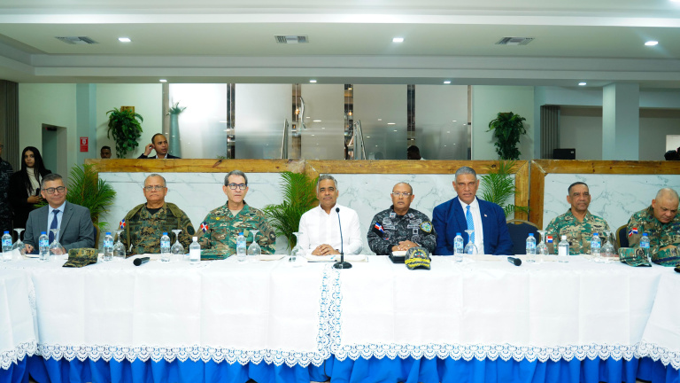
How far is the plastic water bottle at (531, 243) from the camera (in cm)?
319.7
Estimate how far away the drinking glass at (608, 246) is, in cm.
324.8
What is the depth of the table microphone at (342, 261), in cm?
290.0
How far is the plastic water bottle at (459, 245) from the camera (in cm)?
308.0
